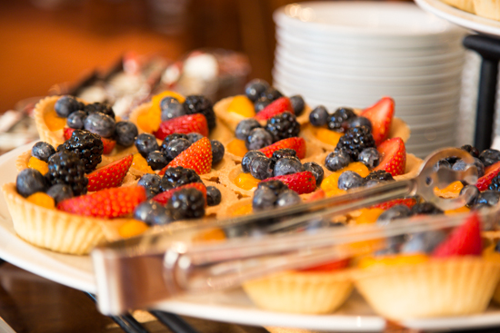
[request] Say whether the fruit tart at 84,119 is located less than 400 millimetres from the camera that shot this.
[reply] No.
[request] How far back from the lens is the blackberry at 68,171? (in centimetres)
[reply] Approximately 47.6 centimetres.
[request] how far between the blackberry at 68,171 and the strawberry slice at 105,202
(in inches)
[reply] Approximately 1.4 inches.
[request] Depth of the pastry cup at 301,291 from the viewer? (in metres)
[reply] Approximately 0.397 metres.
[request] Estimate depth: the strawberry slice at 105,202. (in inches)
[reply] Approximately 18.1 inches.
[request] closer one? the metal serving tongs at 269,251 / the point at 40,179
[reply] The metal serving tongs at 269,251.
